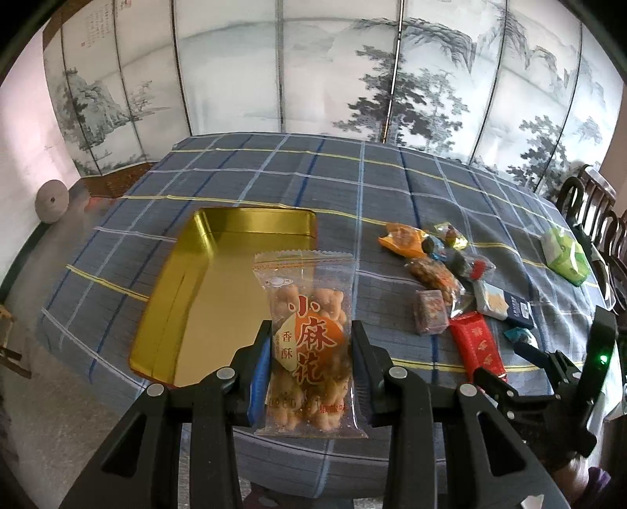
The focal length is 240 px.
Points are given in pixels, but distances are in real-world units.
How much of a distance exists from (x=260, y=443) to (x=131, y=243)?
1.215 feet

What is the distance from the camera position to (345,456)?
0.558 feet

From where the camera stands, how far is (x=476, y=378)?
6.45 inches

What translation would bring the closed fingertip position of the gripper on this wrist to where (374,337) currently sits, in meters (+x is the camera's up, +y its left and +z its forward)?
(-0.043, -0.068, 0.119)

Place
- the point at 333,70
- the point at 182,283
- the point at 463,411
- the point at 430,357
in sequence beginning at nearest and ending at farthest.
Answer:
the point at 463,411 < the point at 430,357 < the point at 182,283 < the point at 333,70

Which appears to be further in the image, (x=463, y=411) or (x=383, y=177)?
(x=383, y=177)

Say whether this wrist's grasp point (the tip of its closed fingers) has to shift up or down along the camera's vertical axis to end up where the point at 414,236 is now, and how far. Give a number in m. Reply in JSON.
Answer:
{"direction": "up", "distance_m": 0.075}

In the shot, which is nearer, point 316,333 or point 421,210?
point 316,333

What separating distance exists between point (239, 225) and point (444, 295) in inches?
11.54

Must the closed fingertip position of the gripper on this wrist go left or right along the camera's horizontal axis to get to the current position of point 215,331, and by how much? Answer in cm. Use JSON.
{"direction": "left", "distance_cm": 10.9}

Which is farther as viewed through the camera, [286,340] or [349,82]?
[349,82]

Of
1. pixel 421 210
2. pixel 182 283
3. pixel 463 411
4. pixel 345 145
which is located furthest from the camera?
pixel 345 145

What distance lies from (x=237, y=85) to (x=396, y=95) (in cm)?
70.8

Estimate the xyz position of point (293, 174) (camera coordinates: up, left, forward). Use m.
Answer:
(0.183, 0.037, 0.455)

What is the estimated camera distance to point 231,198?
40.3cm

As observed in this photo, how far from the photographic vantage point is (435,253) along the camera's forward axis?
303 millimetres

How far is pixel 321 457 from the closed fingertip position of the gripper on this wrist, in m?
0.146

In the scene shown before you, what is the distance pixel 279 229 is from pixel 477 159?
118.7 cm

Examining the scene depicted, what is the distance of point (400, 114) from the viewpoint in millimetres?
842

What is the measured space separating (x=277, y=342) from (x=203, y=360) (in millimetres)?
176

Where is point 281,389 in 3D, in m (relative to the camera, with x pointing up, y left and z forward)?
(-0.053, 0.013, 0.093)

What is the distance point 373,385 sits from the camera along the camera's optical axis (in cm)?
7.0

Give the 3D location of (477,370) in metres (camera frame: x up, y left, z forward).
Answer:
(-0.095, -0.150, 0.166)

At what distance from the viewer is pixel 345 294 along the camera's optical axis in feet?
0.363

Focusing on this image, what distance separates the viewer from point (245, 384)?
71 mm

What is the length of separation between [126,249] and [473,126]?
134.2 cm

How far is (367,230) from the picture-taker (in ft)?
1.162
